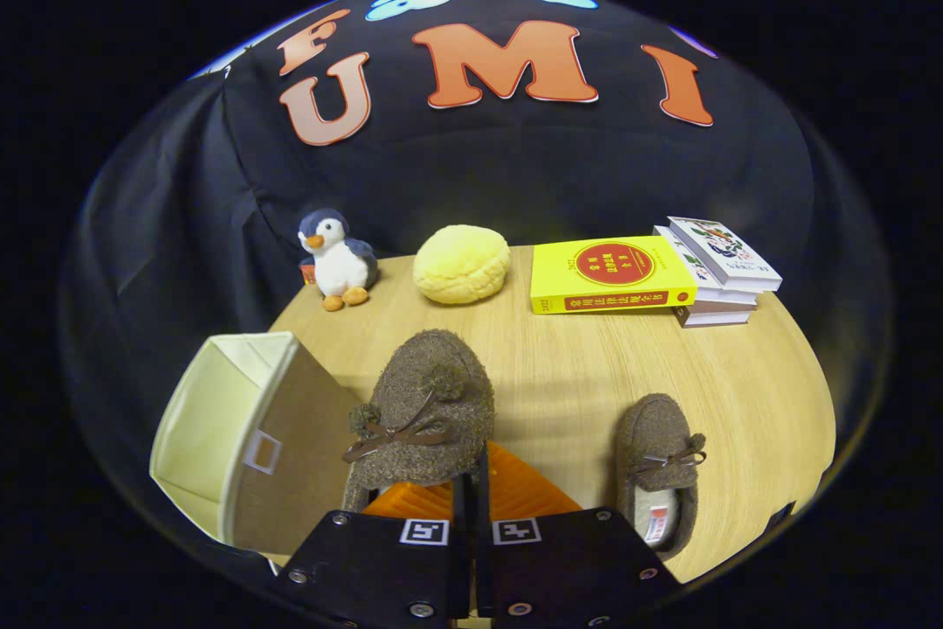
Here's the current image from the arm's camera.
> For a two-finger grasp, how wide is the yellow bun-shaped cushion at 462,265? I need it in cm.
15.7cm
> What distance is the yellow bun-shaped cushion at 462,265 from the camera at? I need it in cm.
43.3cm
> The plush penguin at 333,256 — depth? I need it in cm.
50.4cm
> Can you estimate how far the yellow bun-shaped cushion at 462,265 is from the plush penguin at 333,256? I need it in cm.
27.4cm
